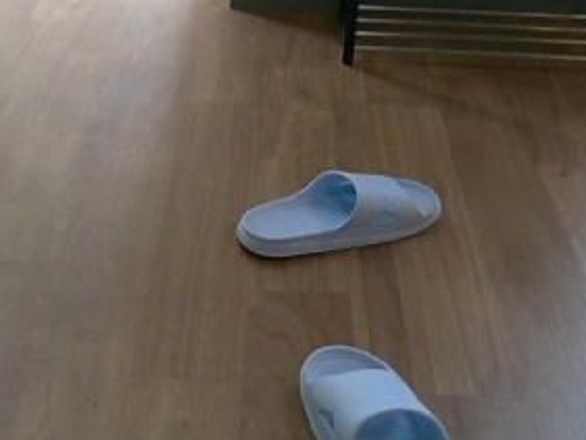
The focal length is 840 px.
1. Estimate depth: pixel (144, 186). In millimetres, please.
I'd say 1016 mm.
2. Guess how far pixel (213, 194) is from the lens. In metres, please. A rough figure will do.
Somewhere near 1.00 m.
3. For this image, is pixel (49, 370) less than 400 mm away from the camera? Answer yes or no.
no
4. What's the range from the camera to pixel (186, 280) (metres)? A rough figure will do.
Estimated at 0.87 m.
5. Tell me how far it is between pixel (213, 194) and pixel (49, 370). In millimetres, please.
Around 321 mm, point to point.
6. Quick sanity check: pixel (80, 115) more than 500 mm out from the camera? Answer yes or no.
yes
